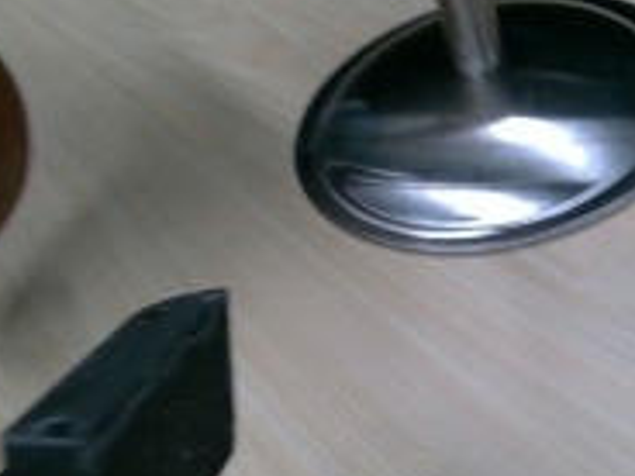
The depth of the spot at 367,225 is 0.244 m.
Between the spot at 408,332 and the spot at 398,22, the one lying at greater depth is the spot at 398,22.
The depth gap between the spot at 495,284 and the farther spot at 284,67 is 0.121 m.
The camera sees the spot at 315,367 at a depth of 0.215 m.
